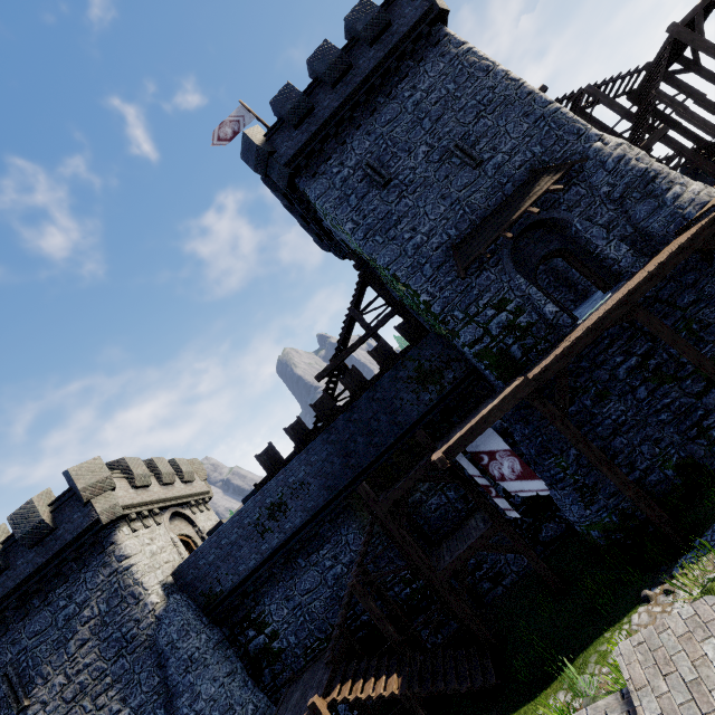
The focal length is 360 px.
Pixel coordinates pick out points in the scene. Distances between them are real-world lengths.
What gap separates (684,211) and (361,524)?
58.7ft

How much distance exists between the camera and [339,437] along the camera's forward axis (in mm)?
17219

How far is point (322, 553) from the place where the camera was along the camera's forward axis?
16969mm

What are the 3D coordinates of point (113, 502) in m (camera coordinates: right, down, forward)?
(-11.68, 6.92, 17.11)

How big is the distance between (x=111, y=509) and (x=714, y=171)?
3280cm

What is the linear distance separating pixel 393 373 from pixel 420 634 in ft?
37.7

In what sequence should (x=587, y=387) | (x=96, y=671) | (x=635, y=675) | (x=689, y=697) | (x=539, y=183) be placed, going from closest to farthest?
(x=689, y=697) < (x=635, y=675) < (x=587, y=387) < (x=539, y=183) < (x=96, y=671)

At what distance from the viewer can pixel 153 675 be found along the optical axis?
49.9 feet

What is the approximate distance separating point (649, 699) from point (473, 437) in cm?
880

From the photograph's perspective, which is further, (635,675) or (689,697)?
(635,675)

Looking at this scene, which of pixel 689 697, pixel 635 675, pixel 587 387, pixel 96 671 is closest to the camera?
pixel 689 697

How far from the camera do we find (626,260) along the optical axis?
13445mm

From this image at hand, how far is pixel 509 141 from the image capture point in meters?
15.1

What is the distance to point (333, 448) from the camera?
17.2 meters

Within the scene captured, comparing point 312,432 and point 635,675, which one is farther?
point 312,432

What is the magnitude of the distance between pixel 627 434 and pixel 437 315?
790cm

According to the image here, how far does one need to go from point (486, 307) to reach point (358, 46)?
45.6ft

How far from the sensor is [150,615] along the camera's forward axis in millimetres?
15844

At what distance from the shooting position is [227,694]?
1463 centimetres

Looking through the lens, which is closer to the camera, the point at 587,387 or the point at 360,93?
the point at 587,387

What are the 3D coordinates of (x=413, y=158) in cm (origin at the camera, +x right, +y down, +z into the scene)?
(255, -900, 1614)

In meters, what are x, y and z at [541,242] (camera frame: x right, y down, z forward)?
(7.82, -4.87, 15.22)

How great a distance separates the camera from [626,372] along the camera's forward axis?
41.4ft
